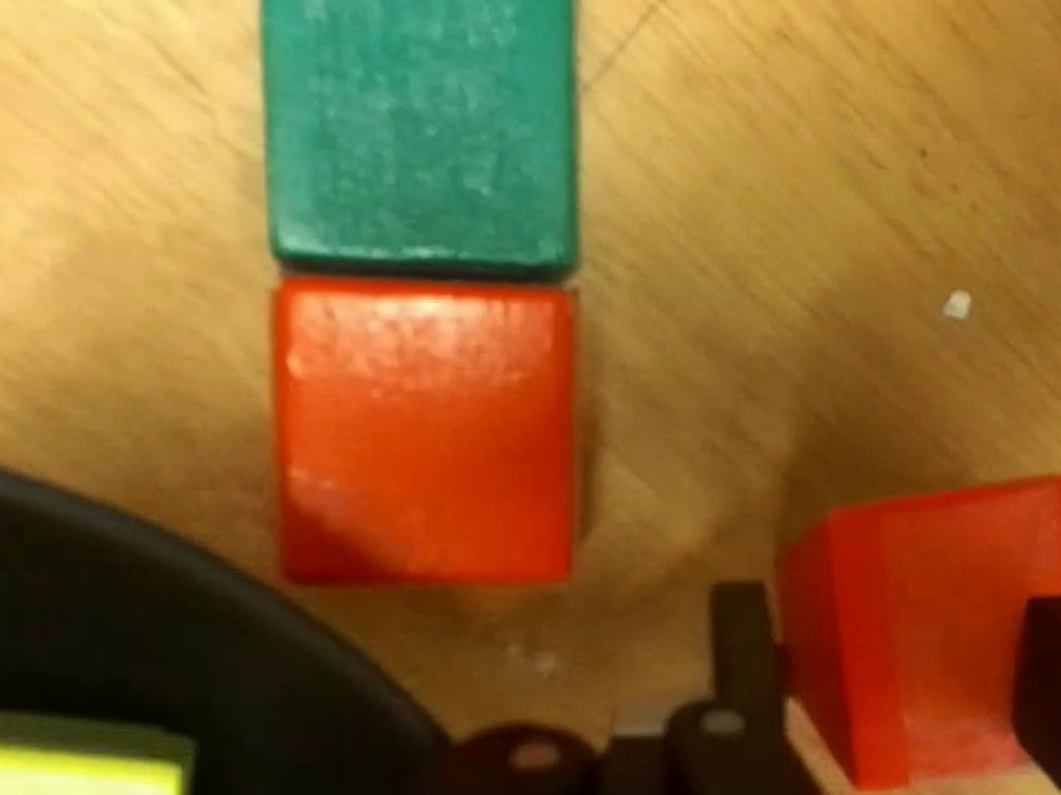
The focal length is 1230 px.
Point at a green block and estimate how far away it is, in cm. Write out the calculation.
Pixel: (424, 114)
Opposite edges: (266, 117), (576, 117)
Apparent span = 576 − 266 = 310 px
True span ≈ 3.7 cm
Depth = focal length × true span ÷ apparent span = 1230 × 3.7 ÷ 310 = 14.7 cm
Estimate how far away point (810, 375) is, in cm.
19.2
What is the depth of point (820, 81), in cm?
18.8
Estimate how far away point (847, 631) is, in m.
0.164
